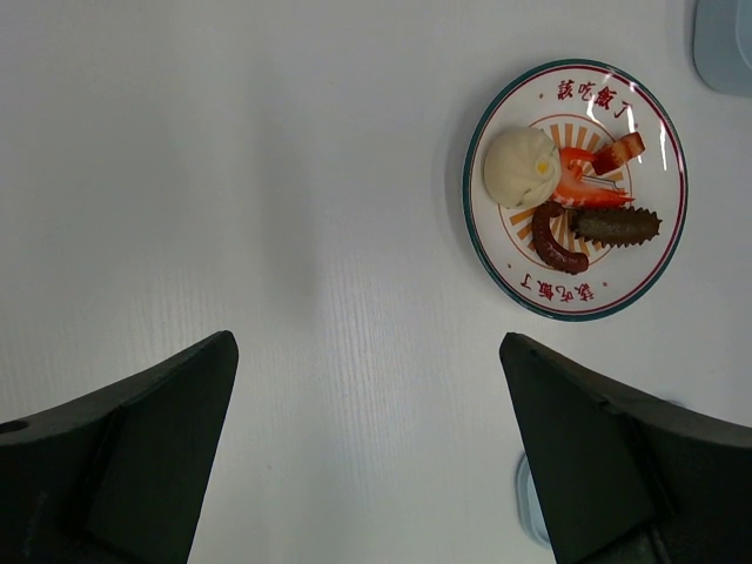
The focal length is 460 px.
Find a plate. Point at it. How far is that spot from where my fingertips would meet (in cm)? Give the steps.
Where the fingertips would meet: pixel (372, 345), depth ≈ 14.9 cm
Plate: pixel (585, 102), depth ≈ 35.9 cm
Forward = object depth - fingertip depth = 35.9 - 14.9 = 21.0 cm
Right of the fingertips ≈ 16.6 cm
Down from the fingertips ≈ -16.4 cm
Distance = √(forward² + right² + down²) = √(21.0² + 16.6² + (-16.4)²) = 31.4 cm
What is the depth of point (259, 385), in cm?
32.4
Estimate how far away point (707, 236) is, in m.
0.409
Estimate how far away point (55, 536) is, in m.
0.067
